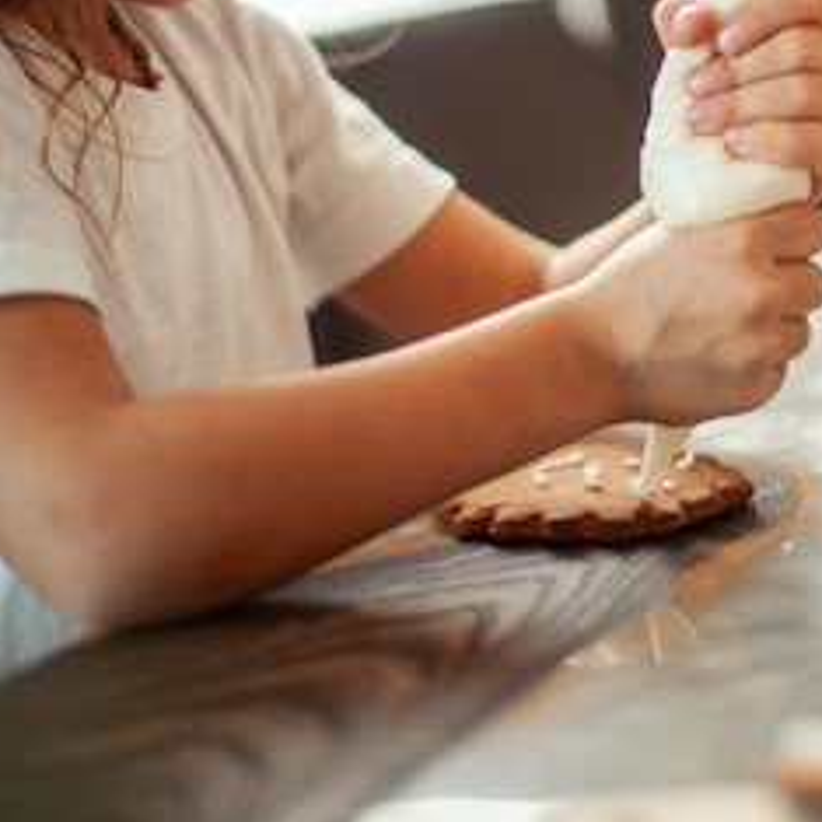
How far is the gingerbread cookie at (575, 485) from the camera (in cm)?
104.1
